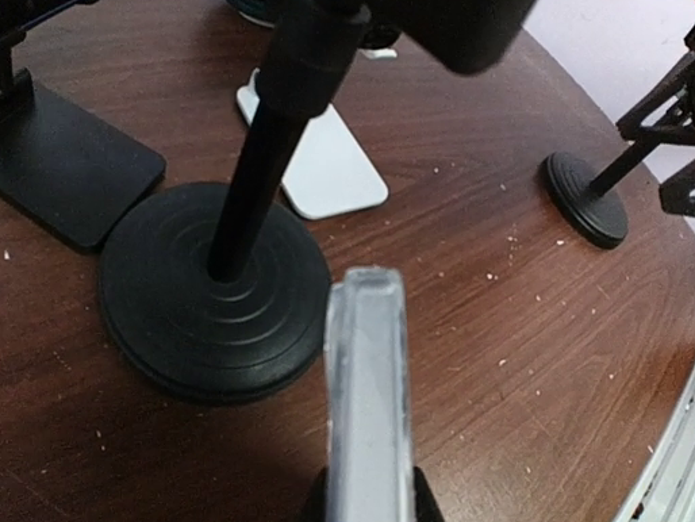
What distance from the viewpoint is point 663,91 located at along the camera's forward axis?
23.3cm

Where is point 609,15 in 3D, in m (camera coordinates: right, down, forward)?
(0.428, -0.404, 0.587)

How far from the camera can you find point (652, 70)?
0.562 m

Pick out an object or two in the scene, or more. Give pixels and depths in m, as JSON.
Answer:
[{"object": "black folding stand", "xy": [56, 165], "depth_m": 0.198}]

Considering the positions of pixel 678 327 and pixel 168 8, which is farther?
pixel 678 327

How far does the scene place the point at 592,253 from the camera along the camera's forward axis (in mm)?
367

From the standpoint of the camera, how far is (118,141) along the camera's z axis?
22.1 centimetres

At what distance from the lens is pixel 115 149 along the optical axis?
0.218 metres

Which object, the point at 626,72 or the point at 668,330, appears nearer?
the point at 668,330

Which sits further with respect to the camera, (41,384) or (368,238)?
(368,238)

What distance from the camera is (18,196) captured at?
0.181 meters

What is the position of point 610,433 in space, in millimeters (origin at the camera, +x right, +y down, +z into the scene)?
(182, 121, 265)

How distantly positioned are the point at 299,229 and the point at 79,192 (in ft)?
0.378

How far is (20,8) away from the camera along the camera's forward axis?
0.121m

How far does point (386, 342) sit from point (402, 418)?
0.013 m

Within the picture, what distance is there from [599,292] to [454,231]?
152 mm

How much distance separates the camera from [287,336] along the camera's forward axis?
197mm

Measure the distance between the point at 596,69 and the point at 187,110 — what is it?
67.8cm
